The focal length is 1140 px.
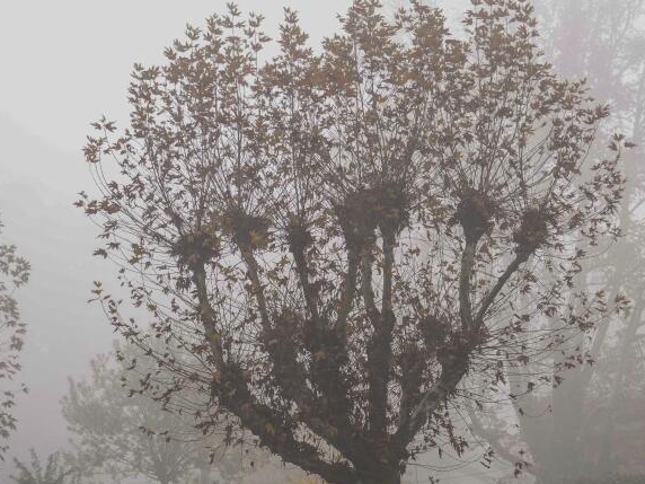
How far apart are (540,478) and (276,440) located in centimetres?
2618

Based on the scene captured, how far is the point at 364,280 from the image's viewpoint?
1306 centimetres

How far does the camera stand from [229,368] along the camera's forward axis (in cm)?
1221

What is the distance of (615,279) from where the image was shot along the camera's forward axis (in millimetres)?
38627

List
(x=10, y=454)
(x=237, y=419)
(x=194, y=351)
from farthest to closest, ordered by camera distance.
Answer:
(x=10, y=454)
(x=237, y=419)
(x=194, y=351)

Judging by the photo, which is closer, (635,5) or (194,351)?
(194,351)

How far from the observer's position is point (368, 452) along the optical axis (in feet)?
41.0

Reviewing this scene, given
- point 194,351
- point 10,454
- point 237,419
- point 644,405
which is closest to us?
point 194,351

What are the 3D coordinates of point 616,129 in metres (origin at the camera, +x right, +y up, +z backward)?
(10.45, 4.02, -40.06)

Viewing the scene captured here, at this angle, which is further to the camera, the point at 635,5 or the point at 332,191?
the point at 635,5

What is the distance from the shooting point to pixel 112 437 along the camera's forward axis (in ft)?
130

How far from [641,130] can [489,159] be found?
29384 mm

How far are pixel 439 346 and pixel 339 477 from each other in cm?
193

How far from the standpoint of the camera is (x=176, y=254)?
42.1ft

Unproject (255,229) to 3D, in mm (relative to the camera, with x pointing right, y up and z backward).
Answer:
(-747, 137, -12801)

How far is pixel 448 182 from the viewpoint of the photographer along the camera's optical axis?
13033 mm

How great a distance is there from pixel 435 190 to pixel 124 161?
12.7ft

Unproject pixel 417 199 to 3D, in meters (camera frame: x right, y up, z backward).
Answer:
(1.10, 0.49, -13.06)

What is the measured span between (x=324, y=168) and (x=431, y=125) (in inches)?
51.6

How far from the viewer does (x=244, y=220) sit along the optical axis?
42.2 feet

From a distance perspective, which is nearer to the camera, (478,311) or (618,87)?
(478,311)

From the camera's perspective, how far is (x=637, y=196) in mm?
40907

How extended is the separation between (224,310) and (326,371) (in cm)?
153
